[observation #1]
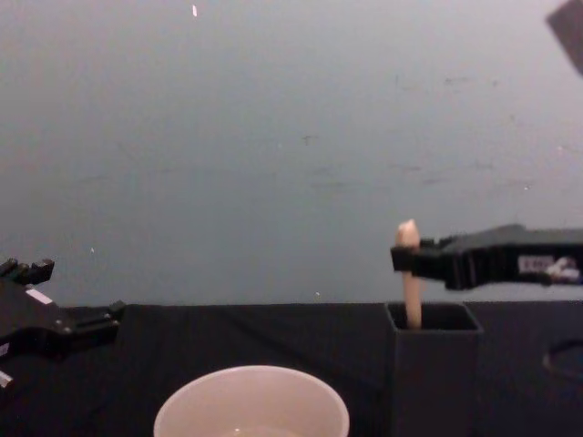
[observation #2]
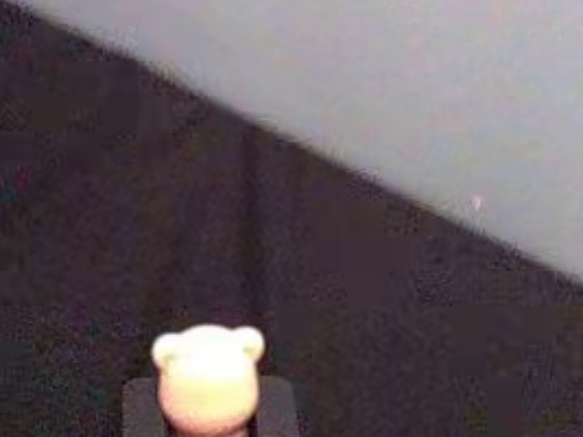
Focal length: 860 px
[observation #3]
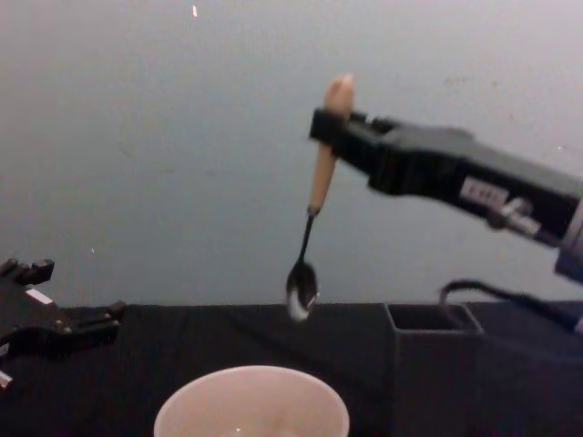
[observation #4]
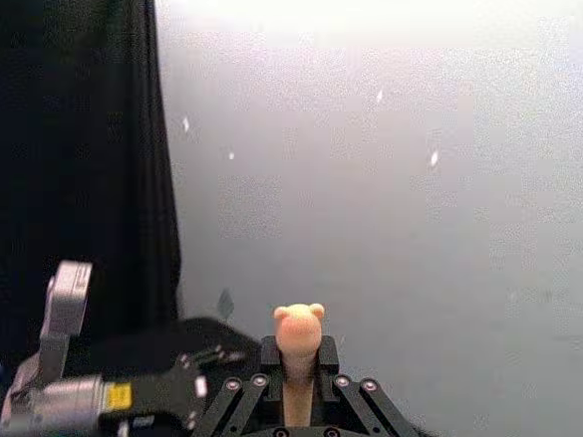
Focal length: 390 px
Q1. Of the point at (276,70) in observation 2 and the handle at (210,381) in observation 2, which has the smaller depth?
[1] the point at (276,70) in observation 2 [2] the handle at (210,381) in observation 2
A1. 2

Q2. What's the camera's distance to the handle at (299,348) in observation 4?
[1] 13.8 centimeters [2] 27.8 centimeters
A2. 1

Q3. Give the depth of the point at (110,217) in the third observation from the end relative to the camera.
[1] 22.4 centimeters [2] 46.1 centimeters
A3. 2

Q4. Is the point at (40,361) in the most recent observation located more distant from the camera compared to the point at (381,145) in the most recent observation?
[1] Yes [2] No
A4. 2

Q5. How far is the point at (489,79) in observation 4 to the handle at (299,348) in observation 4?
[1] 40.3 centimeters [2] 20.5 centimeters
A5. 1

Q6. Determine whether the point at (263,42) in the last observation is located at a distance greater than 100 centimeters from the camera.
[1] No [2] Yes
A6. 1

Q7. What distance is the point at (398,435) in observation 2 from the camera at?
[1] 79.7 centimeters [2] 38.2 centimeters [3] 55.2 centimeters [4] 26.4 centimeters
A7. 2

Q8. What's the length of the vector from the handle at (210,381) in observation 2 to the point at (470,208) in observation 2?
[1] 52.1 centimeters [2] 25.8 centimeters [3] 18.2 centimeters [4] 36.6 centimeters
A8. 4

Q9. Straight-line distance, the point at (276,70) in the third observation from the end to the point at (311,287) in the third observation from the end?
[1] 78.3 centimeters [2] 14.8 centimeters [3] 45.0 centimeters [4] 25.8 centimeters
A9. 2

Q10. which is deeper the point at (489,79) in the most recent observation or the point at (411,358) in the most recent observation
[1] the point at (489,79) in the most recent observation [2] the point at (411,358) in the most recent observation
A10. 2

